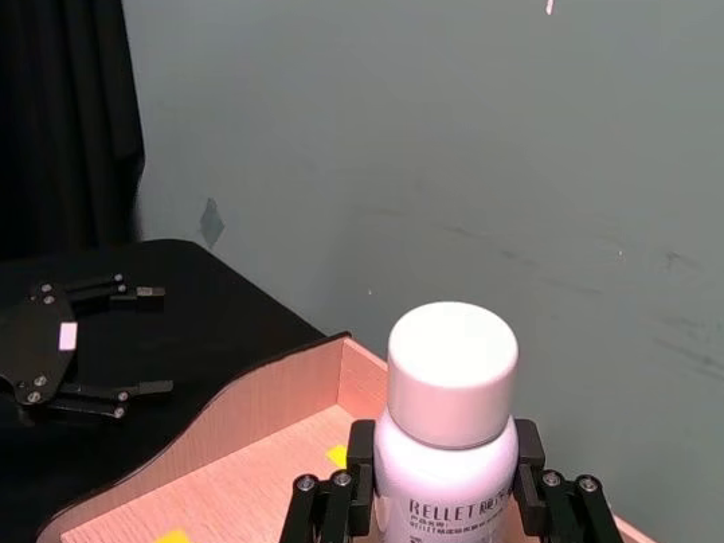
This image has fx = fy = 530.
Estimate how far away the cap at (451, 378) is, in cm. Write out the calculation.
Physical span ≈ 3.7 cm
Edges: (450, 447), (454, 303)
Span in the image = √((454 − 450)² + (447 − 303)²) = 144 px
Distance = focal length × physical span / span in the image = 530 × 3.7 / 144 = 13.6 cm
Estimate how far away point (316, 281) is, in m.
0.623
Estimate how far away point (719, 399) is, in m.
0.342
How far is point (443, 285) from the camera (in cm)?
48.6
